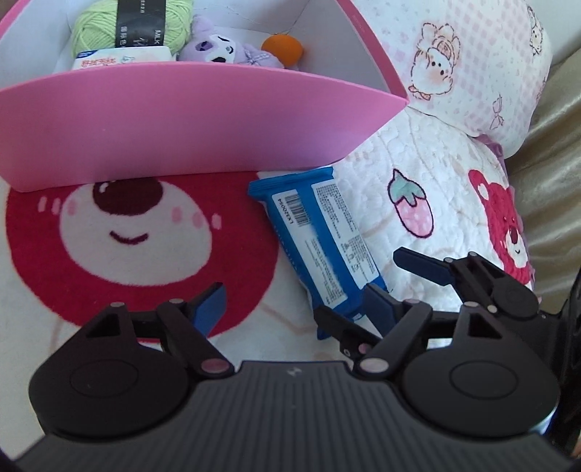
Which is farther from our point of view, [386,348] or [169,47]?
[169,47]

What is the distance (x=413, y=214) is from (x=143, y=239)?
256mm

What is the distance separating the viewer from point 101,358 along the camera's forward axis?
0.053 m

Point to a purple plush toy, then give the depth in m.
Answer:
(221, 49), 0.190 m

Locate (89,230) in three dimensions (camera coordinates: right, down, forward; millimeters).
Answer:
(-136, 5, 145)

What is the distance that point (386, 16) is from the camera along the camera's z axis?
0.252 metres

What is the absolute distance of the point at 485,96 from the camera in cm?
36.2

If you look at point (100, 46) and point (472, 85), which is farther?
point (472, 85)

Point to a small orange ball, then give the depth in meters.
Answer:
(282,46), 0.236 meters

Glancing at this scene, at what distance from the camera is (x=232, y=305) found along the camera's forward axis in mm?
173

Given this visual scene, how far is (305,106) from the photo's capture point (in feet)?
0.465

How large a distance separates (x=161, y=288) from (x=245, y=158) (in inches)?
4.18

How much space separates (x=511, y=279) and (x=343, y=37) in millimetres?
249

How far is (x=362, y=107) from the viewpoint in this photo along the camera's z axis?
153 mm

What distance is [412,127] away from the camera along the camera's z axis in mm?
334

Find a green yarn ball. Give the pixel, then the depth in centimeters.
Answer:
[131,25], 14.0 centimeters

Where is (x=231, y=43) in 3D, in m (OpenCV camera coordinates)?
(-0.054, -0.160, 0.198)

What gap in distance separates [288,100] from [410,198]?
0.658 feet

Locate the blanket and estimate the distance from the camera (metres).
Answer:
[410,153], 0.310 metres

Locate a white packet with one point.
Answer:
(121, 60)

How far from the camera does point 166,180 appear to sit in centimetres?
18.1

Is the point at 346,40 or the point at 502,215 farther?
the point at 502,215
